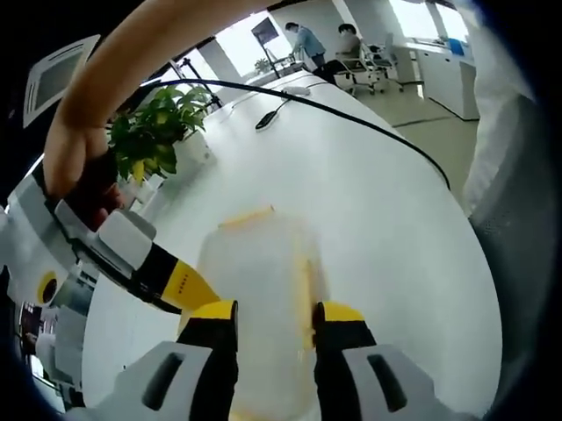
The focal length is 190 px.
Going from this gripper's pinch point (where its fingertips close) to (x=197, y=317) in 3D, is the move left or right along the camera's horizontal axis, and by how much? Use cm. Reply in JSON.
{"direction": "left", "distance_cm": 4.0}

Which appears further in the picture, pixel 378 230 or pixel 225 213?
pixel 225 213

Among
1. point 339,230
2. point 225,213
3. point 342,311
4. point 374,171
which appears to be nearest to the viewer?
point 342,311

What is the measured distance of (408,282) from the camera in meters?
0.139

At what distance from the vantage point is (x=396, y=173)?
221 mm

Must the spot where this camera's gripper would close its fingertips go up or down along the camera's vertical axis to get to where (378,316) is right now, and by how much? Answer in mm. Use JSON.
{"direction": "down", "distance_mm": 41}

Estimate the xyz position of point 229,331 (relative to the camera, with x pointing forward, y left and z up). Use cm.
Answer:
(7.2, 2.2, -5.3)

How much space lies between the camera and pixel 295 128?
0.437 meters

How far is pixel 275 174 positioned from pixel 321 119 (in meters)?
0.212

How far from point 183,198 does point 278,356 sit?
0.467 m

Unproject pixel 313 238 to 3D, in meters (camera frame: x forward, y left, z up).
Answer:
(0.223, -0.044, -0.026)

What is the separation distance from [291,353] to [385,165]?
27.3cm

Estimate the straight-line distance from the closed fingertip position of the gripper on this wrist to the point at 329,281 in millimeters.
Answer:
81

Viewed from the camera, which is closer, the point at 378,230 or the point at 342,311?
the point at 342,311

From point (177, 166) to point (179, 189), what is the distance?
86 millimetres

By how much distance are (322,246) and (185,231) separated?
0.291m

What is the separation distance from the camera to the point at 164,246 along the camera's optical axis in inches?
14.65

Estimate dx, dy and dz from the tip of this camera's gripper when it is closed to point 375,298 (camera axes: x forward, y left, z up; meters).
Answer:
(0.024, -0.096, -0.027)

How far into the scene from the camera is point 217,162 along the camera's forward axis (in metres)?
0.517

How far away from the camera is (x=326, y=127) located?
0.377 metres

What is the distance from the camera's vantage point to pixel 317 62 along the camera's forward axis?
6.928 ft

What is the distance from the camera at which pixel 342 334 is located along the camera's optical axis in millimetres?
70

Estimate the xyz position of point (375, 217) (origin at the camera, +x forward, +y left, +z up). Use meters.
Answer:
(0.200, -0.116, 0.000)

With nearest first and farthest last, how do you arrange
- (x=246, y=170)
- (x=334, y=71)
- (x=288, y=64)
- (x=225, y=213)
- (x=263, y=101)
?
(x=225, y=213), (x=246, y=170), (x=263, y=101), (x=334, y=71), (x=288, y=64)

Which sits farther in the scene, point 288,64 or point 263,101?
point 288,64

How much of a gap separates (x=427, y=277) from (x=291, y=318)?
0.145 meters

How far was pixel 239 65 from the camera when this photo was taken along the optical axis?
3705 millimetres
